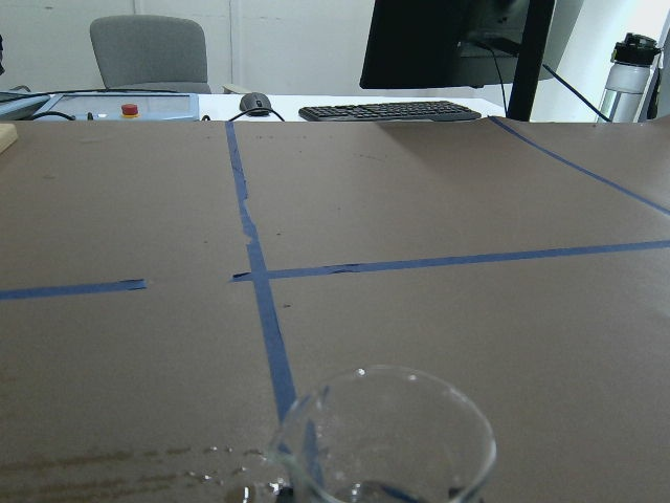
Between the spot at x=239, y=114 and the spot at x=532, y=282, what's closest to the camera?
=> the spot at x=532, y=282
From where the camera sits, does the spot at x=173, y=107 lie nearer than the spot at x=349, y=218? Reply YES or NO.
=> NO
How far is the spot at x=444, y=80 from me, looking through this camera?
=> 816 millimetres
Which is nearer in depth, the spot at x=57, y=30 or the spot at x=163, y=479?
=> the spot at x=163, y=479
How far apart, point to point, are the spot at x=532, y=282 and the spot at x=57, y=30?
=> 2491 millimetres
